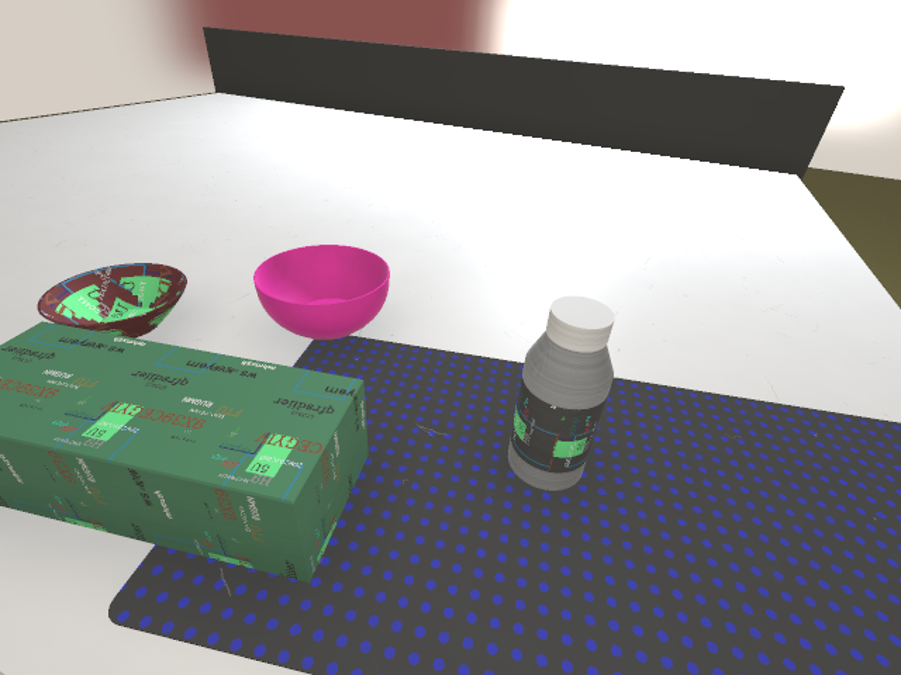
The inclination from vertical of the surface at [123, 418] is 90 deg.
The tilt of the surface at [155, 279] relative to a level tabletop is 51 deg.
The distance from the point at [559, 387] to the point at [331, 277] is 26.3 centimeters.
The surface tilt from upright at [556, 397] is 1 deg.
